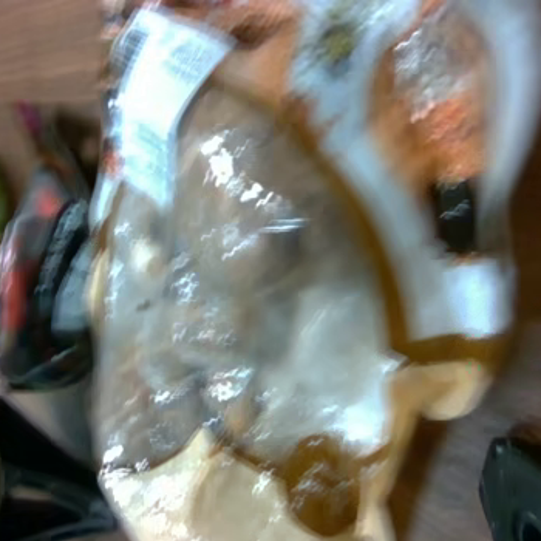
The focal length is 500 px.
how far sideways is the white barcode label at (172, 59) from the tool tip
left 16 mm
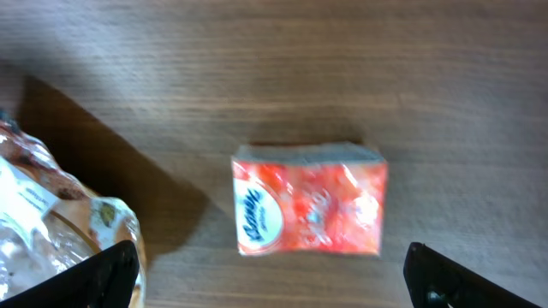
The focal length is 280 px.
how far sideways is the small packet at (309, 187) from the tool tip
right 17 mm
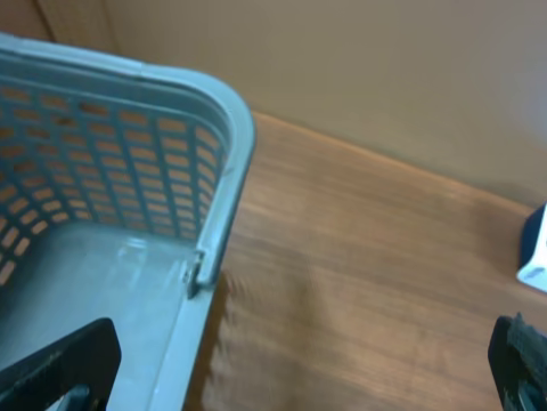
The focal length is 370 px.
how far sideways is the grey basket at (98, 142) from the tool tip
left 205 mm
